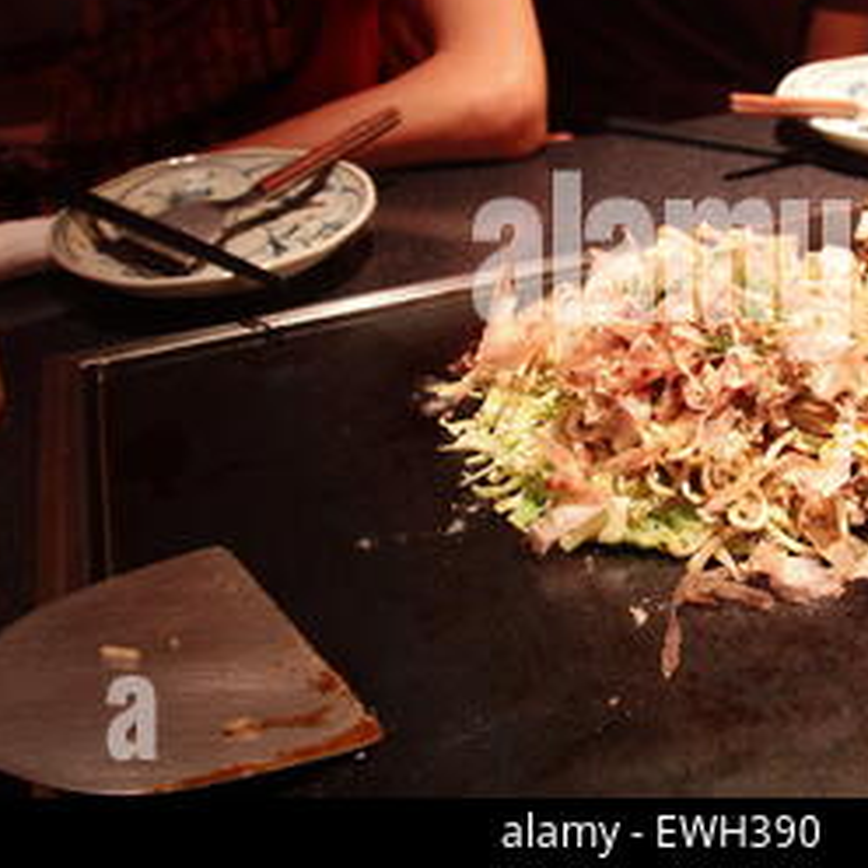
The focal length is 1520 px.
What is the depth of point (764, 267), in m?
0.705
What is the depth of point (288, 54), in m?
0.998
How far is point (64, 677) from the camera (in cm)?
52.2
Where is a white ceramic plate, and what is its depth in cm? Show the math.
Pixel: (250, 243)
Edge pixels: (50, 243), (376, 204)
Size in the image = sqrt((376 - 50)^2 + (243 - 204)^2) = 328 px
Real size: about 16.5 cm
Distance from the camera = focal length * real size / size in the image = 1520 * 16.5 / 328 = 76.5 cm
